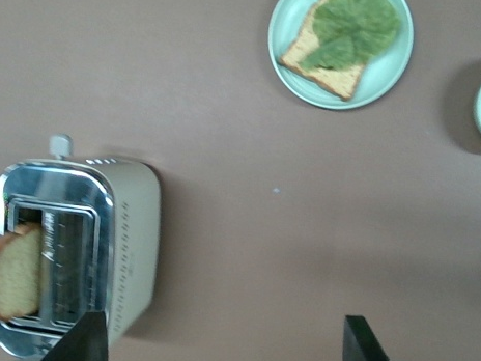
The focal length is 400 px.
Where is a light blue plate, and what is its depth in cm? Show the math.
Pixel: (383, 72)
Opposite edges: (269, 37), (413, 37)
Size in pixels = 413 - 269 = 144 px
True size ~ 20.1 cm
Depth = focal length * true size / size in pixels = 400 * 20.1 / 144 = 55.8 cm
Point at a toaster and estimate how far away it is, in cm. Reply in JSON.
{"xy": [94, 206], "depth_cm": 46.1}
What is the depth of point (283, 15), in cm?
57.9
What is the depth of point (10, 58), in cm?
64.4
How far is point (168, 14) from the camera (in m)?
0.611
